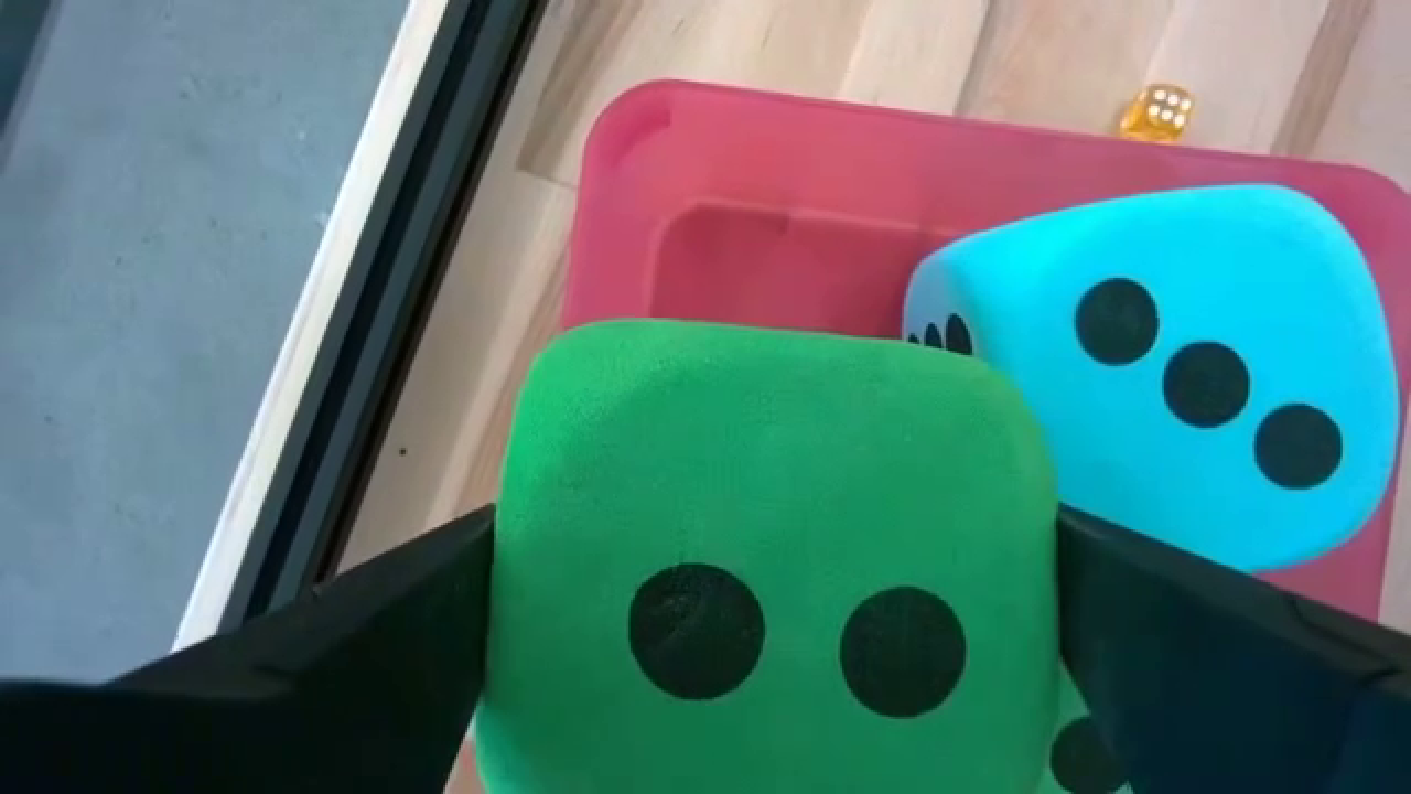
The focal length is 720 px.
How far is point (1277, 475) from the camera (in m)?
0.139
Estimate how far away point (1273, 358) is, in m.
0.139
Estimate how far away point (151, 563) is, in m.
1.066
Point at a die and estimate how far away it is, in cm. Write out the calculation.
Pixel: (1158, 111)
Edge pixels: (1129, 108), (1189, 118)
Size in pixels = √((1189 − 1129)² + (118 − 108)²) = 61 px
Physical size ≈ 1.7 cm
Depth = focal length × physical size / size in pixels = 720 × 1.7 / 61 = 20.1 cm
